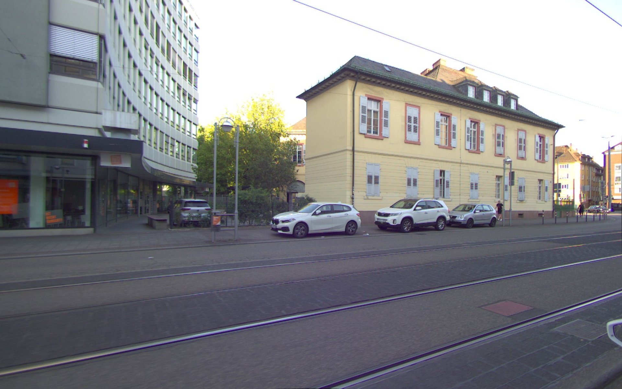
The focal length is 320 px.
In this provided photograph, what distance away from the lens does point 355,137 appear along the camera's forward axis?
1990 cm

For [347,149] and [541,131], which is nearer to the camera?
[347,149]

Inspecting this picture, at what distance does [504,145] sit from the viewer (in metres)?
28.2

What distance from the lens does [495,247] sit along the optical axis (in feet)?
31.7

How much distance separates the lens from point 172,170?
36.4m

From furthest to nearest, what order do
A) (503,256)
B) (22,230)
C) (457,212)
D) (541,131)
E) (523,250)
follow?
(541,131) → (457,212) → (22,230) → (523,250) → (503,256)

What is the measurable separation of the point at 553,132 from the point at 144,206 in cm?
4044

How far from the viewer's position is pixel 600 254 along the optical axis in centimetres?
870

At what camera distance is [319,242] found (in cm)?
1140

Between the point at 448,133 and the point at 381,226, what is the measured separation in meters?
11.3

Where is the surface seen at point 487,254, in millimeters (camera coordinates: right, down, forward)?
(4525, 1442, 8272)

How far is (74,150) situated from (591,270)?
55.3 feet

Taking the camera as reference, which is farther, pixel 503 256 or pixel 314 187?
pixel 314 187

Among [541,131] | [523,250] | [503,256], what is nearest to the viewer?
[503,256]

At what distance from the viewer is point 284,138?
123ft

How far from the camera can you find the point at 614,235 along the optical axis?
44.5ft

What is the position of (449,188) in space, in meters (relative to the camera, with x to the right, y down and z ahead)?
(10.37, -0.61, 24.38)

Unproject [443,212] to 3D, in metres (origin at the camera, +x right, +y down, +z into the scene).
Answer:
(7.30, 0.85, 17.87)

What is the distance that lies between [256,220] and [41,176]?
9.11 m

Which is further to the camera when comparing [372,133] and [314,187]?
[314,187]

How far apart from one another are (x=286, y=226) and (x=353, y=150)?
8.50 metres

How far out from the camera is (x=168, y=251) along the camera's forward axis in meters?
9.43

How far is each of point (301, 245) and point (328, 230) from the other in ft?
15.3
